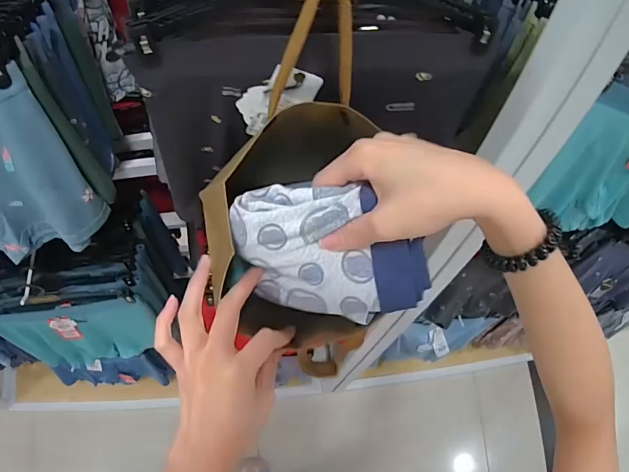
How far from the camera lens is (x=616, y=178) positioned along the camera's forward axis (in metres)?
0.481

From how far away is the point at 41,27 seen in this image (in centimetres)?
29.9

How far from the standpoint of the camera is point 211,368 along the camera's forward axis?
0.872 ft

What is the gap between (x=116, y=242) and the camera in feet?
2.042

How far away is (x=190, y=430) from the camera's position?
0.884ft

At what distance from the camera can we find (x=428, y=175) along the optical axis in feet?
0.742

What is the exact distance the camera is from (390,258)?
0.280m

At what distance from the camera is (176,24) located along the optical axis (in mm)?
271

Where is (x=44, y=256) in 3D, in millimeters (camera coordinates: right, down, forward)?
(-435, 25, 599)

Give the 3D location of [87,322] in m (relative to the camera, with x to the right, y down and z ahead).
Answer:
(-0.361, 0.133, 0.607)

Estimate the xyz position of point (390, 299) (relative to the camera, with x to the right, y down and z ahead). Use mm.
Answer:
(53, 44, 295)

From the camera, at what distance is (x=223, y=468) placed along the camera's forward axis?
0.887ft
